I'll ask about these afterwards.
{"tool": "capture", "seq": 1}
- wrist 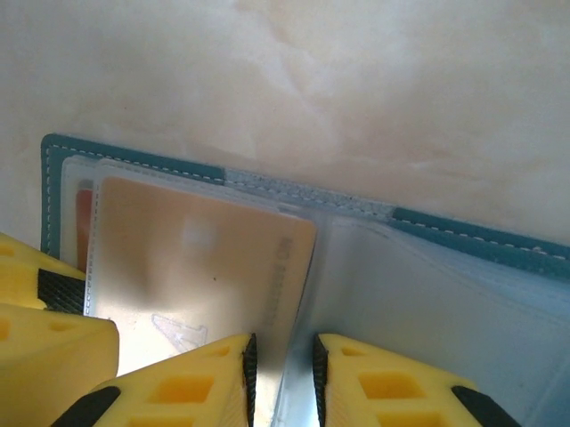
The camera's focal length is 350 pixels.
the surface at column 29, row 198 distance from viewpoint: 11.3 cm
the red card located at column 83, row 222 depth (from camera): 10.1 cm
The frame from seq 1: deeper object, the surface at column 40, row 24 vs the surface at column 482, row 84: the surface at column 40, row 24
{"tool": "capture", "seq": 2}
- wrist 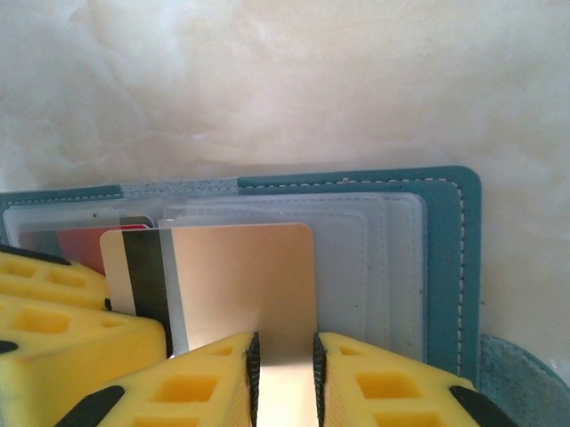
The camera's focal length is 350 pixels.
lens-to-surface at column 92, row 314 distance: 8.4 cm
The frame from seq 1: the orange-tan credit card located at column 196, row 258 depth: 9.1 cm
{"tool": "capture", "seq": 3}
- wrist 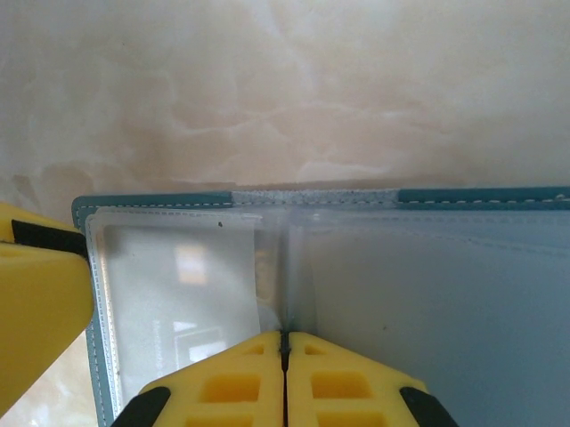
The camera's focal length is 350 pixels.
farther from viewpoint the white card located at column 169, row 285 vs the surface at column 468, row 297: the white card located at column 169, row 285
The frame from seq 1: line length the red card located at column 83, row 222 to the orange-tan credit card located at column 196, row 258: 3.9 cm
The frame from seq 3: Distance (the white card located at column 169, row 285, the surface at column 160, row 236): 1.5 cm
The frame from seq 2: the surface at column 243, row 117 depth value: 9.3 cm
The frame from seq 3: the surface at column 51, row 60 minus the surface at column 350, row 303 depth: 2.4 cm
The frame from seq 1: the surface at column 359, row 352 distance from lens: 7.7 cm
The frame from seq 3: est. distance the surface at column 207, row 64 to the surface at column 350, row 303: 7.2 cm
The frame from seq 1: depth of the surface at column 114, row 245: 9.6 cm
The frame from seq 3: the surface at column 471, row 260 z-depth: 7.5 cm
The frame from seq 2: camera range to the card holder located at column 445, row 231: 7.8 cm
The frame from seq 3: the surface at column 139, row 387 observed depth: 11.8 cm
